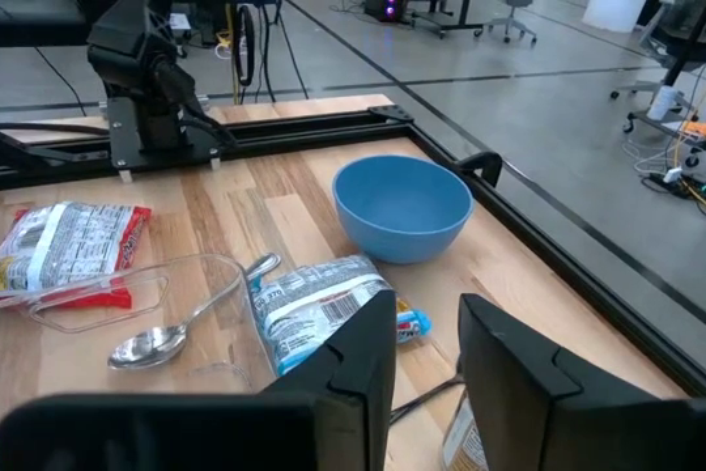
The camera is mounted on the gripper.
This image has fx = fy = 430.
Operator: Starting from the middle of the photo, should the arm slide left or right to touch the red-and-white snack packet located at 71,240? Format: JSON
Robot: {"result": "left"}
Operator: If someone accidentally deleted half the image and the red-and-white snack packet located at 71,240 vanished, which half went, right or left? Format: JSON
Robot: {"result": "left"}
